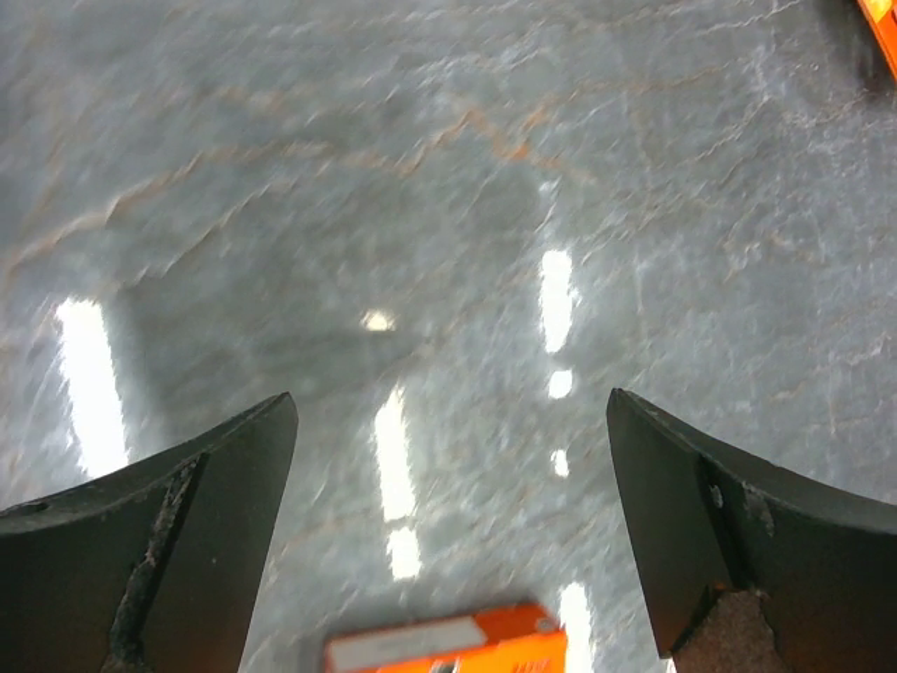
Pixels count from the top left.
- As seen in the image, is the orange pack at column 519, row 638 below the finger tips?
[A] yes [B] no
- A
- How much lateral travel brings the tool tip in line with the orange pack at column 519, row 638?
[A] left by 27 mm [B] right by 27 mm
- B
